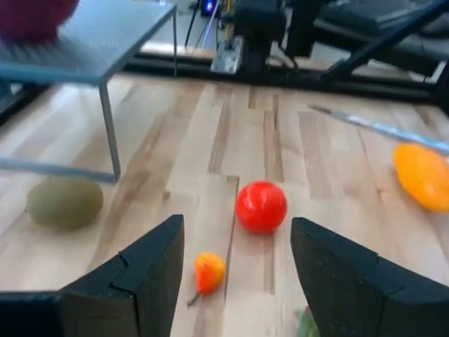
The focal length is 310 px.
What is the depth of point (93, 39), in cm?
36.6
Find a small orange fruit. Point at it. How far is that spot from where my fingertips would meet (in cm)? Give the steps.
Where the fingertips would meet: at (239, 228), depth ≈ 11.0 cm
Small orange fruit: at (208, 272), depth ≈ 26.5 cm
Ahead = object depth - fingertip depth = 26.5 - 11.0 = 15.5 cm
Right of the fingertips ≈ -1.2 cm
Down from the fingertips ≈ 6.5 cm
Straight-line distance = sqrt(ahead^2 + right^2 + down^2) = sqrt(15.5^2 + (-1.2)^2 + 6.5^2) = 16.9 cm
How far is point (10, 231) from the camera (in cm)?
31.4
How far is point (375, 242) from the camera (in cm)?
32.8
